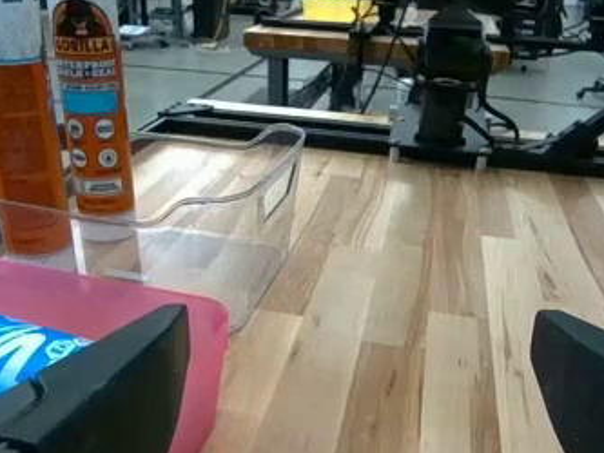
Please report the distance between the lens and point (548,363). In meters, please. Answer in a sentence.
Measured from the camera, point (548,363) is 0.10 m away.
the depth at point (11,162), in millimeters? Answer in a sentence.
The distance between the lens and point (11,162) is 414 mm.
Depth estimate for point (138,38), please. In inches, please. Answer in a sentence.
From where the picture was taken, point (138,38) is about 182 in away.
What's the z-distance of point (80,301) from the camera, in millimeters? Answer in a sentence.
Measured from the camera, point (80,301) is 355 mm away.
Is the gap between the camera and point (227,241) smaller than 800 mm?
Yes
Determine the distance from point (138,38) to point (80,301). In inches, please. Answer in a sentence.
From point (138,38) to point (80,301) it is 184 in.
